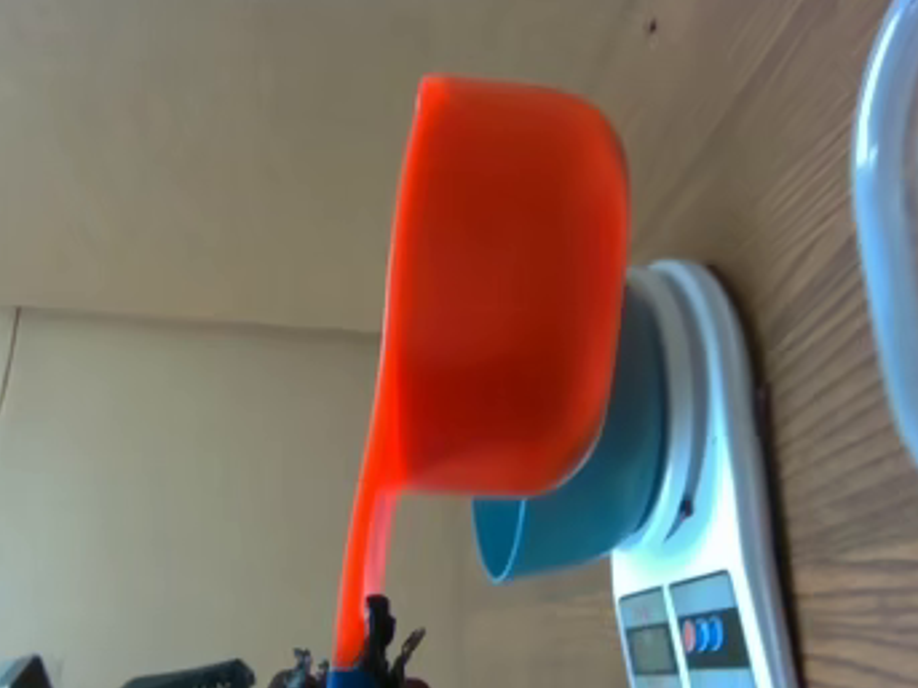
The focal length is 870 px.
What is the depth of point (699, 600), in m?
0.38
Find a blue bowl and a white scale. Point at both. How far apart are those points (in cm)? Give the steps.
Blue bowl: at (541, 534), depth ~ 37.1 cm
White scale: at (710, 659), depth ~ 37.6 cm
Difference in the image plane ~ 9.3 cm
Depth difference = 37.6 - 37.1 = 0.5 cm
Total distance = sqrt(difference in the image plane**2 + depth difference**2) = sqrt(9.3**2 + 0.5**2) = 9.3 cm
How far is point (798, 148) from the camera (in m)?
0.35
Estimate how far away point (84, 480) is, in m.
1.17
